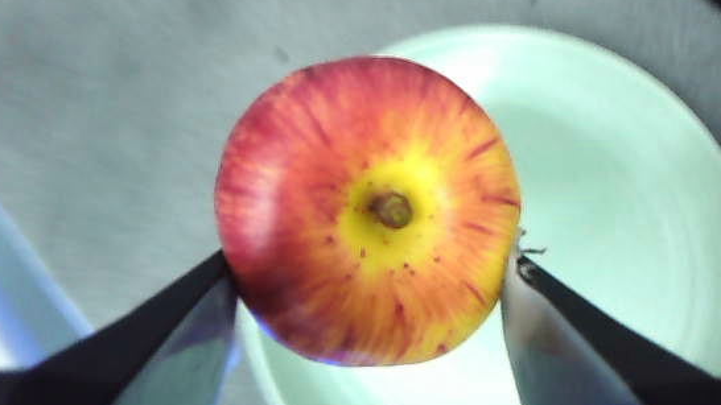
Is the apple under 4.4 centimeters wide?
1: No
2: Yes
1
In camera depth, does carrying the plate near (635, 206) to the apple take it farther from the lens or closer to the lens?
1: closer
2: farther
1
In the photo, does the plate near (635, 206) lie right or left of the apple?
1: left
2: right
2
